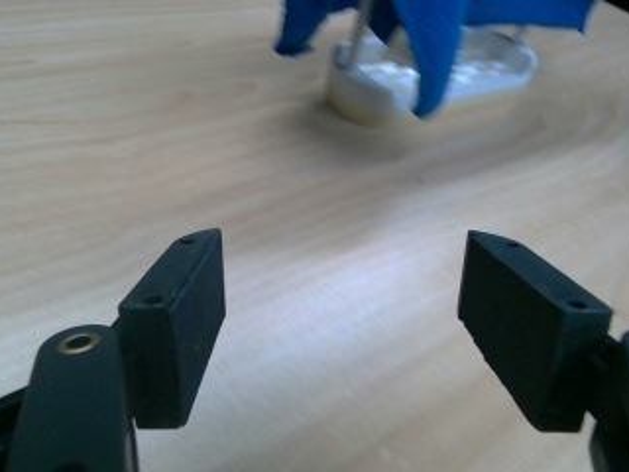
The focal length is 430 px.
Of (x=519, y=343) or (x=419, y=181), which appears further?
(x=419, y=181)

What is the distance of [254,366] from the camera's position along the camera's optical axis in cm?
15.3

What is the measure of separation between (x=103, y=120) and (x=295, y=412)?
18.1cm

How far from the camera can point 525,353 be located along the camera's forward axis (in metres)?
0.077

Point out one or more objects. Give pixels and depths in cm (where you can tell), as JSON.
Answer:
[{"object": "cloth", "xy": [437, 30]}, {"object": "white tray", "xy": [478, 75], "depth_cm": 30.9}]

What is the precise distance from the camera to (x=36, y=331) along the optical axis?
14.7 cm

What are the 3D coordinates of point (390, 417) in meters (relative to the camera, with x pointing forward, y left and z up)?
(0.151, -0.027, -0.064)

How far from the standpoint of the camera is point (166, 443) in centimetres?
13.2

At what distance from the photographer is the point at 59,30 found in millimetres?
278

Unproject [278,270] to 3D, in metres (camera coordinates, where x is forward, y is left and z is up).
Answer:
(0.182, 0.016, -0.015)

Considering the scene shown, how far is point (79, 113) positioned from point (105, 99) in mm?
18

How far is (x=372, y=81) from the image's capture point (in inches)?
9.75

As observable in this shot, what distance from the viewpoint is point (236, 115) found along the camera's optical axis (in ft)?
0.818

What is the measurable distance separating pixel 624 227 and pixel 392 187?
0.445ft

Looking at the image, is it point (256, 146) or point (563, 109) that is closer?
point (256, 146)

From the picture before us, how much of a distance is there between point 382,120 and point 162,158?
0.430ft

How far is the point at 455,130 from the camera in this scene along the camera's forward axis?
278 millimetres

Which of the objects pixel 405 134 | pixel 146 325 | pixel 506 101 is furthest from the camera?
pixel 506 101
